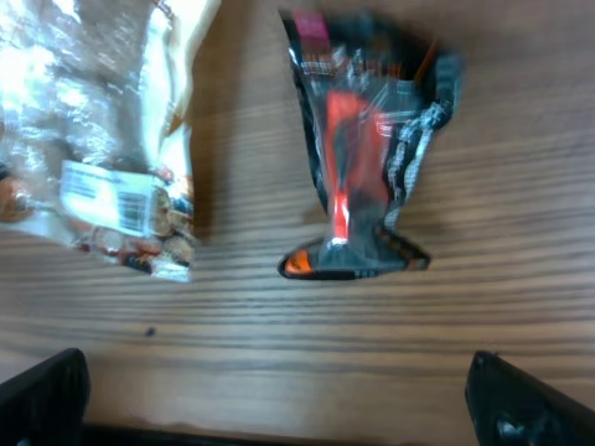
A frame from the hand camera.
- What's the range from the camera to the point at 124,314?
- 30 centimetres.
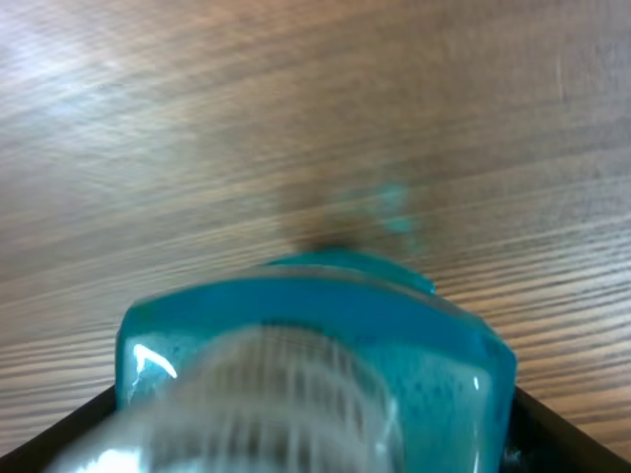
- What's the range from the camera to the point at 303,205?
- 21 centimetres.
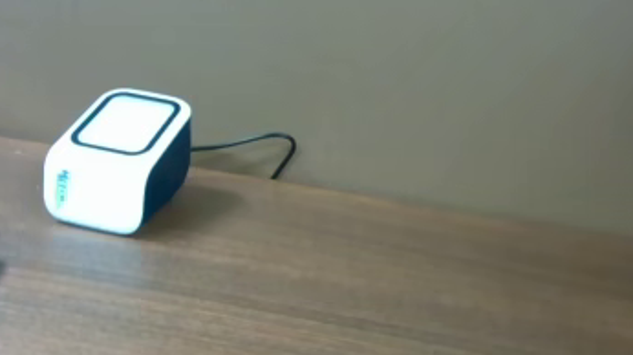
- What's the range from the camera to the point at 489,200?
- 62 centimetres.
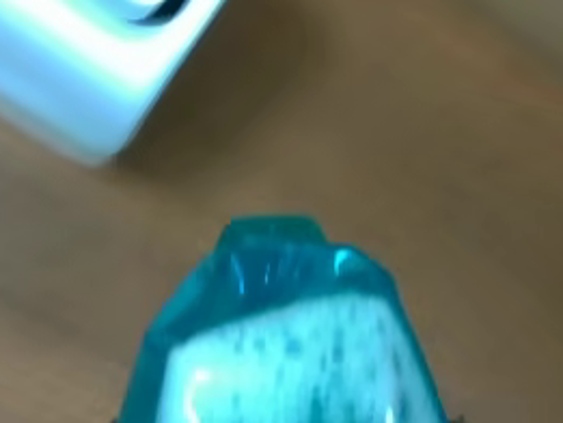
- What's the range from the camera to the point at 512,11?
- 34 centimetres.
